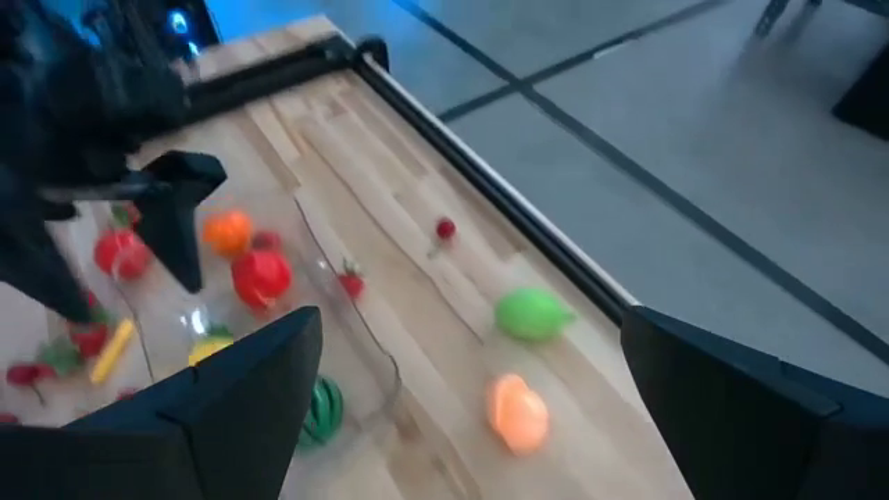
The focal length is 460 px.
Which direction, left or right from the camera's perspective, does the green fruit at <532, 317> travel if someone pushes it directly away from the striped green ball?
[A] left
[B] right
B
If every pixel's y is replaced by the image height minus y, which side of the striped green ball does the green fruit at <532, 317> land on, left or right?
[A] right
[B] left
A
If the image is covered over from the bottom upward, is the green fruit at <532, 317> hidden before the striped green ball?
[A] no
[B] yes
A
